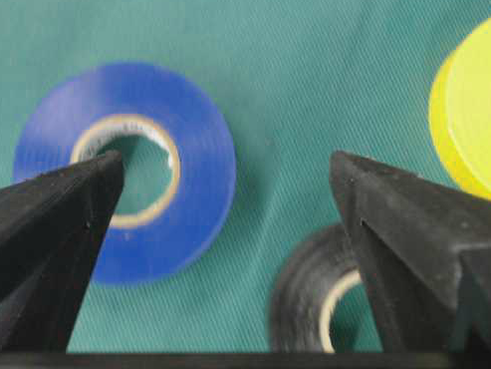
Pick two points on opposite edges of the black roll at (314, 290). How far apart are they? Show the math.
Physical size ~ 2.1 cm
Endpoints: (277, 276), (338, 300)
Size in the image = sqrt((338 - 277)**2 + (300 - 276)**2) = 66 px
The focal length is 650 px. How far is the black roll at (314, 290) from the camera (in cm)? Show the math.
Depth = focal length * physical size / size in the image = 650 * 2.1 / 66 = 20.7 cm
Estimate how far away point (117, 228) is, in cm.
20.9
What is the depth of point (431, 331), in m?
0.116
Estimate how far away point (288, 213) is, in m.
0.228
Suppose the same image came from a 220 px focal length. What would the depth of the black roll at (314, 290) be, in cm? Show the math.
Depth = focal length * physical size / size in the image = 220 * 2.1 / 66 = 7.0 cm
